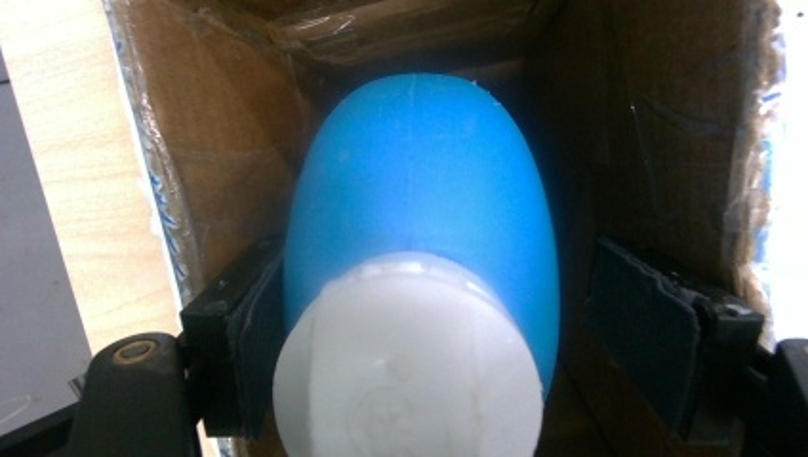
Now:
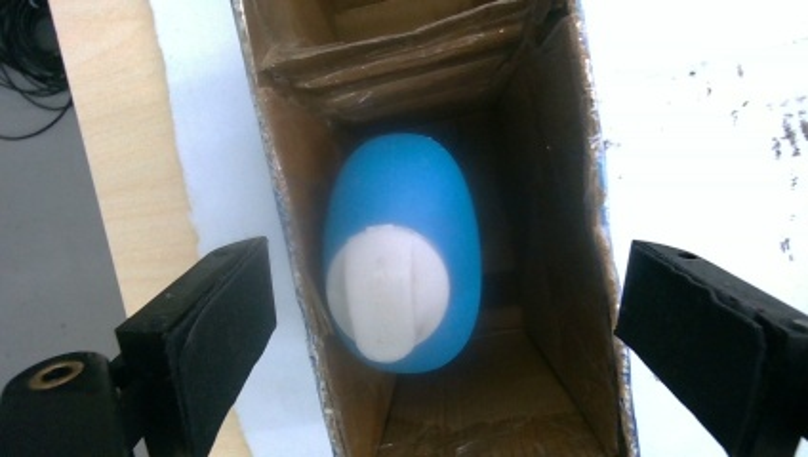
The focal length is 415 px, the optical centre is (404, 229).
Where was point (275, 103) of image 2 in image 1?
[153, 12]
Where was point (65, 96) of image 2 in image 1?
hidden
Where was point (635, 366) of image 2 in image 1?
hidden
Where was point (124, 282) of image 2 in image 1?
[70, 259]
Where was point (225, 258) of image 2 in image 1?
on the gripper
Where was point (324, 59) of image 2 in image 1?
out of view
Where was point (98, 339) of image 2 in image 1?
hidden
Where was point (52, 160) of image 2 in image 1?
hidden
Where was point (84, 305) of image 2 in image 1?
hidden
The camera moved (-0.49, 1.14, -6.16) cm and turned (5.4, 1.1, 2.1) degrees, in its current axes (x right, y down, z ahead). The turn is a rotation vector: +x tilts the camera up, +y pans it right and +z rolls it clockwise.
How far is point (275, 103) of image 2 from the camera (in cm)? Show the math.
Same point in image 1: (153, 12)
Lens distortion: small
With the camera's turn undone = (153, 12) rotated by (-5.4, -1.1, -2.1) degrees = (146, 66)
Shift in x = 146 - 275 = -129 px
Pixels from centre = 146 - 404 = -258 px
Depth = (focal length * move right - pixels from centre * move ahead) / shift = (415 * (-0.49) - (-258) * (-6.16)) / (-129) = (-203.35 - 1589.28) / (-129) = -1792.63 / (-129) = 13.9 cm
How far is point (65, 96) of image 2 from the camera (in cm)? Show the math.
Same point in image 1: hidden, so can't triangulate
Depth by eye: about 100.3 cm
